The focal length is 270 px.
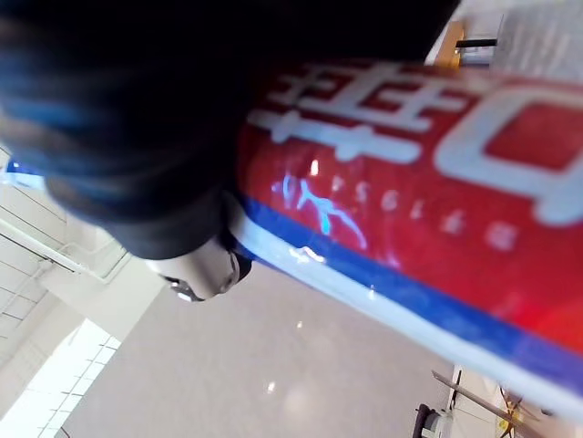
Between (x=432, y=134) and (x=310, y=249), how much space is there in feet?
0.10

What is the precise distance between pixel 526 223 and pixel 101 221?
0.261 ft

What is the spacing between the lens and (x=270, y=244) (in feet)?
0.22

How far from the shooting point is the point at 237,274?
0.314ft

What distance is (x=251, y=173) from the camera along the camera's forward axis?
0.06 metres

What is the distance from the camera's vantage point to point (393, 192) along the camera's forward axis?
49mm

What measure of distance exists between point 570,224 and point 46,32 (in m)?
0.08

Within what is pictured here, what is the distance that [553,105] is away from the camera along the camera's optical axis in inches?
1.70

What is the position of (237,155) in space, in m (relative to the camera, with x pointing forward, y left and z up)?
(0.064, 0.011, 0.017)

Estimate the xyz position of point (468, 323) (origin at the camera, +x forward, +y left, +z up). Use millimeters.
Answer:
(45, -30, -15)

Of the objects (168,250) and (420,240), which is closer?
(420,240)

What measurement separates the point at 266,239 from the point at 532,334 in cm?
5.0

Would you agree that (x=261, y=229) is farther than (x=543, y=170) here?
Yes

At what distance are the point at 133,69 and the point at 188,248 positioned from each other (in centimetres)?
4.1

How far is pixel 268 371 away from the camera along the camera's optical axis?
4.251 feet

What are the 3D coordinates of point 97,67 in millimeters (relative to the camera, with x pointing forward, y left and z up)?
(43, 29, 25)

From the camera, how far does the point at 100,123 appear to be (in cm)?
4.6

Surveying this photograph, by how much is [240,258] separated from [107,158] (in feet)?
0.16

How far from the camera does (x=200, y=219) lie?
0.07 m

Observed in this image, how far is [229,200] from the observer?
69 mm
